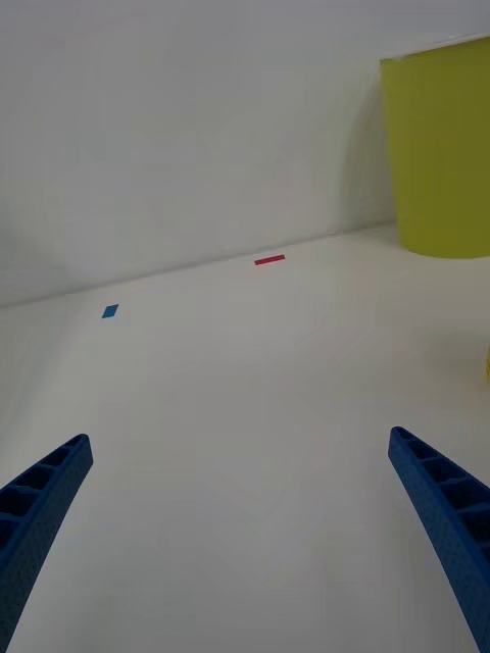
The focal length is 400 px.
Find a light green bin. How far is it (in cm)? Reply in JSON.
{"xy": [438, 153], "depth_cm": 43.7}
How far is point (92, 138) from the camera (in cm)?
53.3
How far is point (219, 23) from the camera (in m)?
0.478
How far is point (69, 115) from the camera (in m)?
0.516
